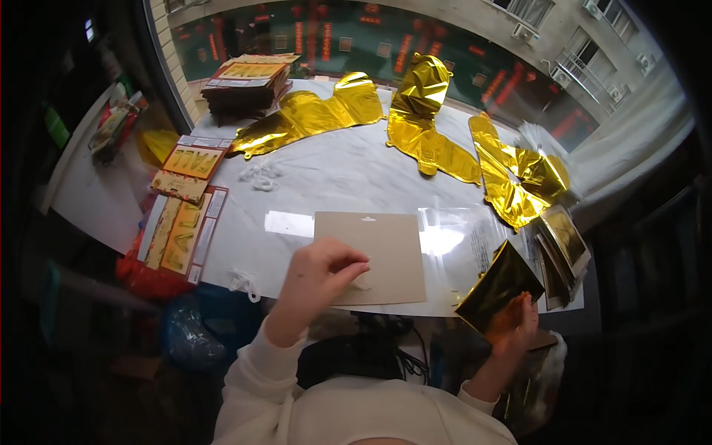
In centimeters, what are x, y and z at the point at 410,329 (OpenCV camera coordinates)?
(11.2, 22.4, 51.0)

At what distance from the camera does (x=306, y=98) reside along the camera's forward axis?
20.46 inches

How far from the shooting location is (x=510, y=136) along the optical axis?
0.590 m

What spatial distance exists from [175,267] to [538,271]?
2.622 ft

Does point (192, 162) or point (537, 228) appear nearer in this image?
point (192, 162)

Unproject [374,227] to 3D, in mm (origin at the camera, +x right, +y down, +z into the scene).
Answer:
(20, -16, 415)

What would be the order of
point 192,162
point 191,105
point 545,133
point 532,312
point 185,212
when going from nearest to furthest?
point 532,312 < point 185,212 < point 192,162 < point 545,133 < point 191,105

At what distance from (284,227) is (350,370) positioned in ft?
1.037

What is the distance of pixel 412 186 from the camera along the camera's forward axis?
45.8cm

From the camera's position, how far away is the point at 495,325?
312 millimetres

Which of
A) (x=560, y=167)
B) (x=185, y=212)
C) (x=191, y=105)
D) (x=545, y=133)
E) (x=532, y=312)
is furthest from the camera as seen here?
(x=191, y=105)

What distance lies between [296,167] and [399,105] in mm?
323

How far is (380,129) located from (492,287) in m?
0.421

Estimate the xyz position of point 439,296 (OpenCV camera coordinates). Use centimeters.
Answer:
(13.8, 10.8, 39.0)

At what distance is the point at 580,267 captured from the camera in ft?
1.276

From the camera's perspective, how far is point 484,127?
582mm

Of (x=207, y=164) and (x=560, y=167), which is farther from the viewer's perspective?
(x=560, y=167)

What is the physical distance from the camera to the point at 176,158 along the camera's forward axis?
393mm

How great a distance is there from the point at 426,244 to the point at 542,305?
35.1cm

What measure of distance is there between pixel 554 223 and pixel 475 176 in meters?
0.262

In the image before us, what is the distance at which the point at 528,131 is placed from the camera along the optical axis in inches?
20.59

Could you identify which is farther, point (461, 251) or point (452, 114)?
point (452, 114)

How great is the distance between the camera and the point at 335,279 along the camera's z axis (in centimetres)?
26.8
